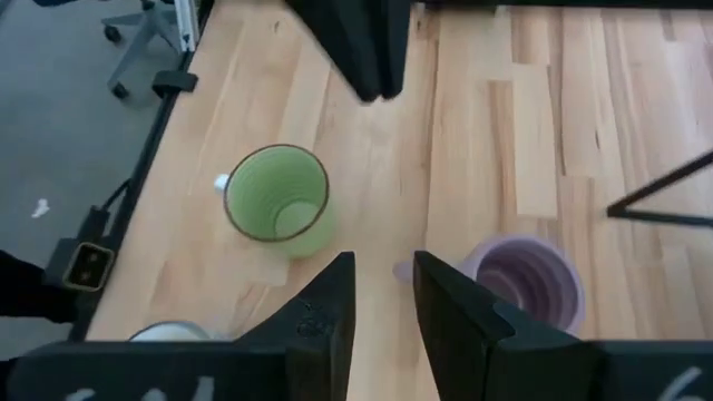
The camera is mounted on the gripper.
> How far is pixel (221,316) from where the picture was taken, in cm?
36.3 cm
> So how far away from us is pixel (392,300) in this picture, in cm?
35.7 cm
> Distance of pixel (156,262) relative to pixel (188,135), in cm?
16.2 cm
